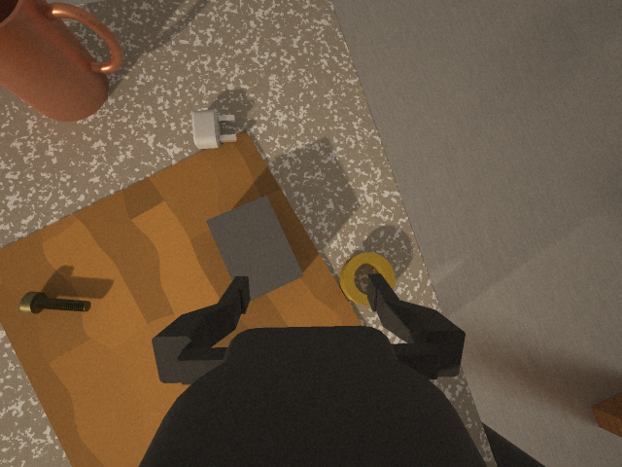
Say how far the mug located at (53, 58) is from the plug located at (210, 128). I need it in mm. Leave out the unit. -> 129
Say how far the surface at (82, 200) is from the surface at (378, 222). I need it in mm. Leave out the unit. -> 305
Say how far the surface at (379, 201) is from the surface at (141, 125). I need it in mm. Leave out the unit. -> 268
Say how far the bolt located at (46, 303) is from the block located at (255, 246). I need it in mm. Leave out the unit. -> 192
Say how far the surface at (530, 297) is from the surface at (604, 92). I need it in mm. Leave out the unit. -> 935
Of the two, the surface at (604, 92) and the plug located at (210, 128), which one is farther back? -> surface at (604, 92)
